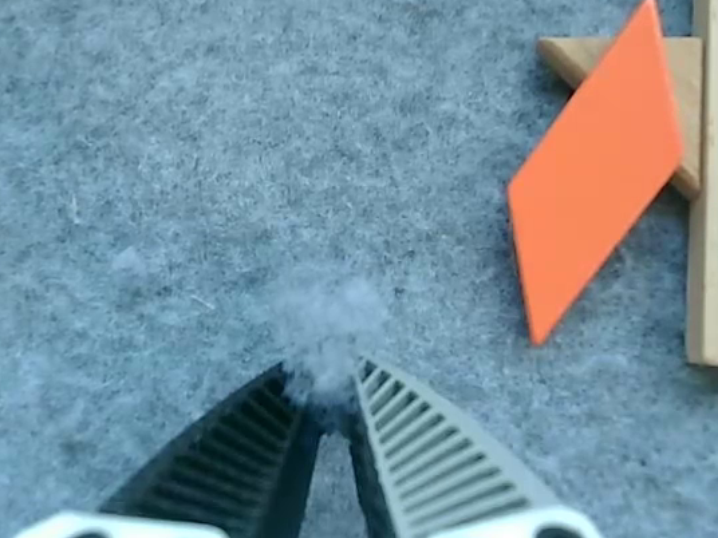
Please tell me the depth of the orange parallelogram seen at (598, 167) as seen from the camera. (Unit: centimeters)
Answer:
It's roughly 11.5 cm from the lens.
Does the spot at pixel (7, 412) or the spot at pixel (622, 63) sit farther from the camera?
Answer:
the spot at pixel (7, 412)
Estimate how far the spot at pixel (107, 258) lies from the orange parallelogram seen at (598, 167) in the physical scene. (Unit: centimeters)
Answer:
That's roughly 10.5 cm.
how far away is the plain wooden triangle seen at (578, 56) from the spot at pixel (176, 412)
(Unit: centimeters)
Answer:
My estimate is 11.3 cm.
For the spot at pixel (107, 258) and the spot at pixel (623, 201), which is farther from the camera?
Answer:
My answer is the spot at pixel (107, 258).
